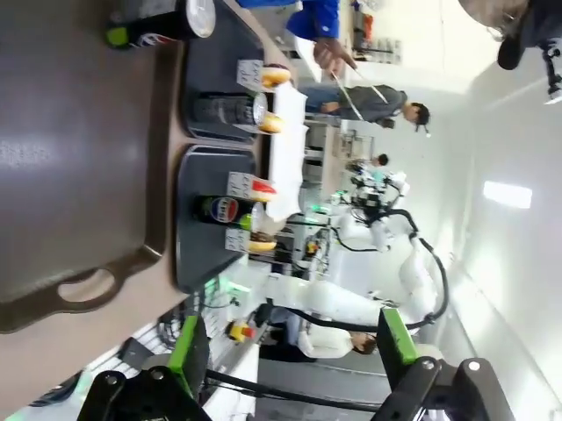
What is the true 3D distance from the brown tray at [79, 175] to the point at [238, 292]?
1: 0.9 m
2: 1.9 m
1: 0.9 m

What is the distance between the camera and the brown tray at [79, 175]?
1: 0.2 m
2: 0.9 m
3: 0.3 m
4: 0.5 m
3: 0.3 m

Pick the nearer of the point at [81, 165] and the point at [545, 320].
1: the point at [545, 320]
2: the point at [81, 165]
2: the point at [81, 165]

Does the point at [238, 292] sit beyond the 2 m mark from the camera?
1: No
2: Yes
1: No

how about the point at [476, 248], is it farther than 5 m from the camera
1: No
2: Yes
1: No

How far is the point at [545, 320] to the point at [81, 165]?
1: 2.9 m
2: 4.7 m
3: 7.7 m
1: 2.9 m

